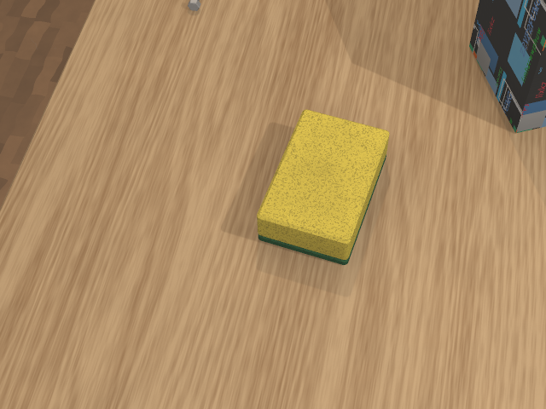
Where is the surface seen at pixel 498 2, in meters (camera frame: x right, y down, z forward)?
(0.168, -0.150, 0.672)

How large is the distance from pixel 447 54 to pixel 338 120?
138 mm

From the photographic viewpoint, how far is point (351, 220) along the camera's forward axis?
616mm

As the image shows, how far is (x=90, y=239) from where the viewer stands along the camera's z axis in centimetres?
64.9

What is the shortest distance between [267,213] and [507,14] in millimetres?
231

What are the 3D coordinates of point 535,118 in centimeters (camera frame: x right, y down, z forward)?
(19.9, -6.5, 68.6)

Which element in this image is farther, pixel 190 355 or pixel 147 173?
pixel 147 173

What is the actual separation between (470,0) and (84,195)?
1.212 feet

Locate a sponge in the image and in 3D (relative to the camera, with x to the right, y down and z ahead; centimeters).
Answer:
(322, 187), at (3.5, -1.2, 63.2)

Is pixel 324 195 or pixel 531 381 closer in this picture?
pixel 531 381

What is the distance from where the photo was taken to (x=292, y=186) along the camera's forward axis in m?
0.63

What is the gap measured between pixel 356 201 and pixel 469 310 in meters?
0.11

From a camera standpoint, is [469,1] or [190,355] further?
[469,1]

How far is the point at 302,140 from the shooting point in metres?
0.66

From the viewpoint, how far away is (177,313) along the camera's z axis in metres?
0.61

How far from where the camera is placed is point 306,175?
2.094ft

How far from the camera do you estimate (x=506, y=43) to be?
0.68 m

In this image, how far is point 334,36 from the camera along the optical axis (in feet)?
2.48
